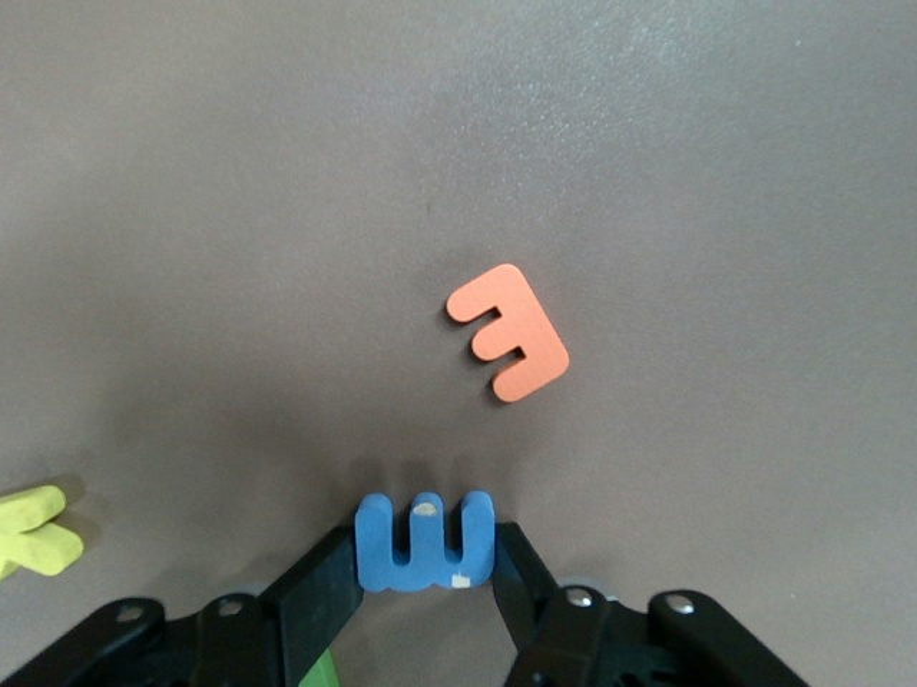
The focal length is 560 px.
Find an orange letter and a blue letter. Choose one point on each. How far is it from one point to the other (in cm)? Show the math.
Orange letter: pixel (509, 334), depth ~ 13.7 cm
Blue letter: pixel (426, 541), depth ~ 13.9 cm
Offset in the image plane ~ 5.6 cm
Depth offset = 13.9 - 13.7 = 0.2 cm
Straight-line distance = sqrt(offset in the image plane**2 + depth offset**2) = sqrt(5.6**2 + 0.2**2) = 5.6 cm
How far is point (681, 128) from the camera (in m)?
0.139
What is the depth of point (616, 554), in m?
0.155
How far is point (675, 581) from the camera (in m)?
0.156
